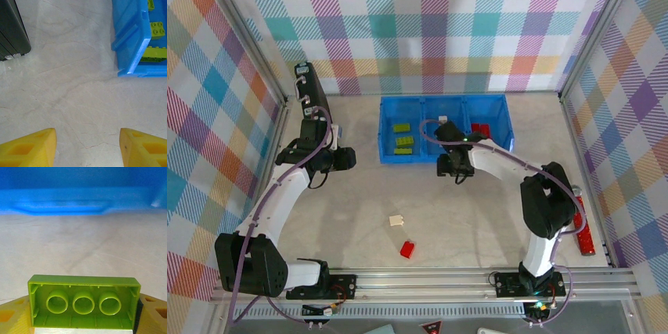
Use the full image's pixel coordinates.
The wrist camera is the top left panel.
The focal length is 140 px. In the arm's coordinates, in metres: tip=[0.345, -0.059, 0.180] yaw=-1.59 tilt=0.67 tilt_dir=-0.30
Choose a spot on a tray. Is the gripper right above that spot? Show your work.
Tray: at (130, 45)
Where the gripper would land: (67, 119)
Error right in the picture ≈ 0.091 m
Error up in the picture ≈ 0.117 m
Picture right, in the arm's axes = (cos(yaw), sin(yaw)) = (cos(-1.59), sin(-1.59)) = (-0.019, -1.000)
Picture up, in the arm's axes = (-sin(yaw), cos(yaw)) = (1.000, -0.019)
Move = error right * picture right + error up * picture up = 0.091 * (-0.019, -1.000) + 0.117 * (1.000, -0.019) = (0.115, -0.093) m
Goal = tip + move = (0.345, -0.059) + (0.115, -0.093) = (0.460, -0.152) m
Length of the move = sqrt(0.115^2 + (-0.093)^2) = 0.148 m
Lined up (within 0.02 m)? 0.148 >= 0.02, so no
